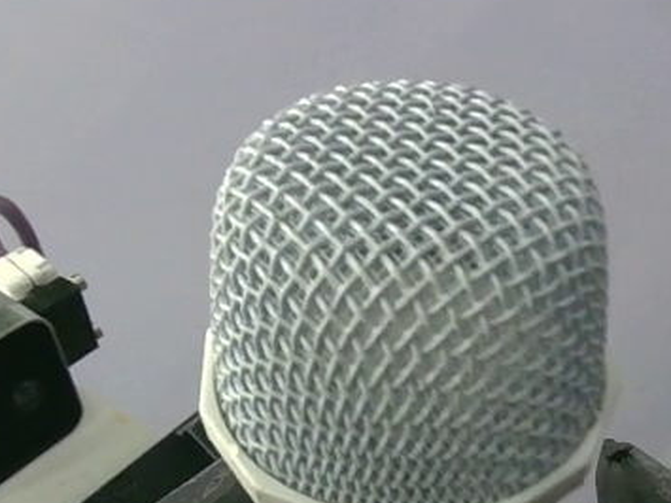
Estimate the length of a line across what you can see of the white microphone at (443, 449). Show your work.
True size ≈ 4.4 cm
Endpoints: (211, 435), (594, 459)
Size in the image = √((594 − 211)² + (459 − 435)²) = 384 px
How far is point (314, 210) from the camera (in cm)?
7.9
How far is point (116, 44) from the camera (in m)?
0.640
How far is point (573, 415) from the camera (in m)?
0.089
